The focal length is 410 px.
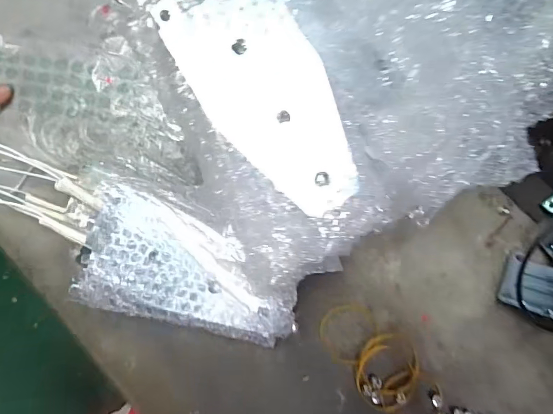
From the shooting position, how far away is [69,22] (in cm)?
34.7

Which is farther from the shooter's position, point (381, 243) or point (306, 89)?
point (381, 243)

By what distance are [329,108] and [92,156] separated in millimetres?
236

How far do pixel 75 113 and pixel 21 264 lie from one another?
0.440 feet

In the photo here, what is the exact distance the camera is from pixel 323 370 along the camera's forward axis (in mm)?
357

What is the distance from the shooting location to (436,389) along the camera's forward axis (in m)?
0.362

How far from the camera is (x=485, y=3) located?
0.693 feet

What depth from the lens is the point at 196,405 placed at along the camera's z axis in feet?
1.136

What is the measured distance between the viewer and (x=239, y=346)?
0.349 m

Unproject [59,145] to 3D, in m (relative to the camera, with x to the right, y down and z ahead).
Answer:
(-0.183, -0.052, 0.348)

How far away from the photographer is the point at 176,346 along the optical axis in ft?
1.135

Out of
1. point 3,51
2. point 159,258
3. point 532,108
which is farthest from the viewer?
point 3,51

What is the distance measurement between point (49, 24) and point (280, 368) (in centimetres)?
35.2

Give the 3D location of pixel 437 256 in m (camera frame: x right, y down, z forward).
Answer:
(0.147, 0.045, 0.369)

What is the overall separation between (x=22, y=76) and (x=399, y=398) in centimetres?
42.7

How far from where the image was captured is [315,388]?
0.359m

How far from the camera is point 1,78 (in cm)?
34.6

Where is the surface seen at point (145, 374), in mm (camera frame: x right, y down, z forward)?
(-112, 144, 348)

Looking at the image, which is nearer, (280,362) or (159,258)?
(159,258)

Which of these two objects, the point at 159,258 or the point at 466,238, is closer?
the point at 159,258

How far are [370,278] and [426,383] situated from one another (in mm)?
107

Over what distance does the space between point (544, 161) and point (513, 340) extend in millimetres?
166

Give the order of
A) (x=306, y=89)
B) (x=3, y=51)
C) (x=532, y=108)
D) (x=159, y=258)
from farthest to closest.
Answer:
(x=3, y=51) → (x=159, y=258) → (x=532, y=108) → (x=306, y=89)
